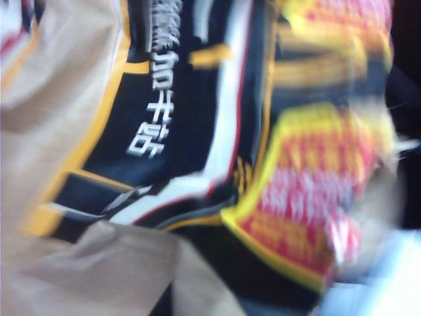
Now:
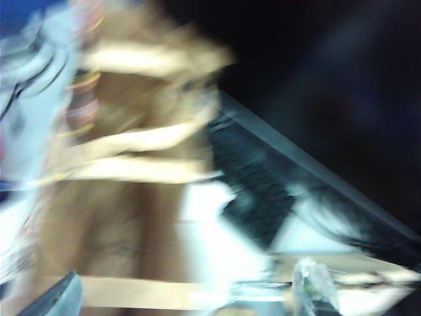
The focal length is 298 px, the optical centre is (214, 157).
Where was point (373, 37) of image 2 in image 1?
out of view
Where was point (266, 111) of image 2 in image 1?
out of view
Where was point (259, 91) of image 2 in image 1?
out of view
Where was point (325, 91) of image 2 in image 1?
out of view
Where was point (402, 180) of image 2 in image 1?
out of view
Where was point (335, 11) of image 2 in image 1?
out of view
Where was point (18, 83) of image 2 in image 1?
out of view
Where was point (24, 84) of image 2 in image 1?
out of view
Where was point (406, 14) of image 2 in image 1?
out of view
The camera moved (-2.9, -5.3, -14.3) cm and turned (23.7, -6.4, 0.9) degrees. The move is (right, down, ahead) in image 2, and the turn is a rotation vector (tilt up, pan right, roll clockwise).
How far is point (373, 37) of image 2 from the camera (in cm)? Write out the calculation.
Match in image 1: out of view, so can't triangulate
Estimated depth ~ 34.8 cm
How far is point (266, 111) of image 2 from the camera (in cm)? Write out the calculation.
Match in image 1: out of view, so can't triangulate
Estimated depth ~ 49.2 cm
